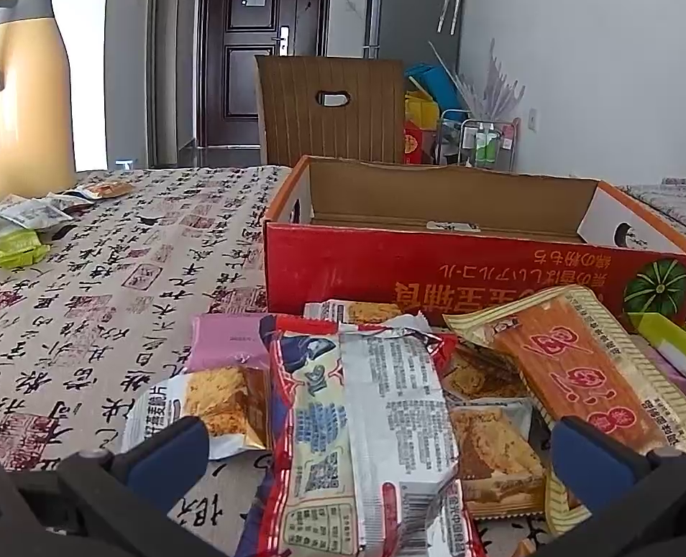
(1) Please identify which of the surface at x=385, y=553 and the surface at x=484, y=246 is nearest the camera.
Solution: The surface at x=385, y=553.
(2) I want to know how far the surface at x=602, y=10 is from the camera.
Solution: 137.6 cm.
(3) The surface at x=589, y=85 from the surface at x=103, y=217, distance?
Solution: 151.0 cm.
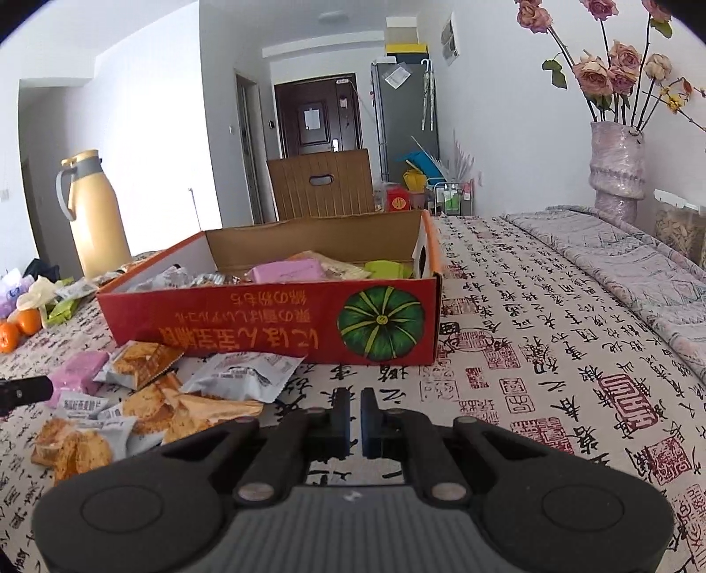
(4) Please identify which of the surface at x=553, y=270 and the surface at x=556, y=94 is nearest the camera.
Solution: The surface at x=553, y=270.
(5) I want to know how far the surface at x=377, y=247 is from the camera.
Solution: 41.6 cm.
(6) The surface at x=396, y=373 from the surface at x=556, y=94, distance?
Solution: 109.6 cm.
